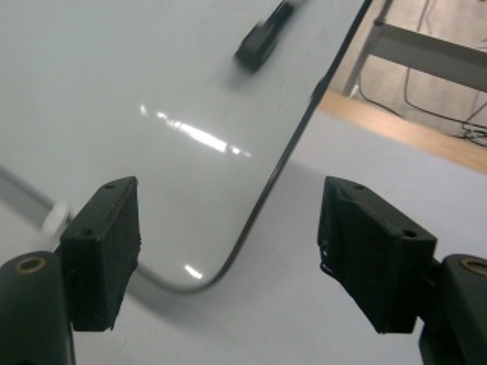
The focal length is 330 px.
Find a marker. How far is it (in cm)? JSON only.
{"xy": [262, 35], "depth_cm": 19.4}
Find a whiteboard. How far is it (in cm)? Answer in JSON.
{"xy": [107, 98], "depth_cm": 23.1}
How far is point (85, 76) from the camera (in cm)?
23.9
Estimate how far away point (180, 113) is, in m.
0.212
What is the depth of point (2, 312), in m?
0.055
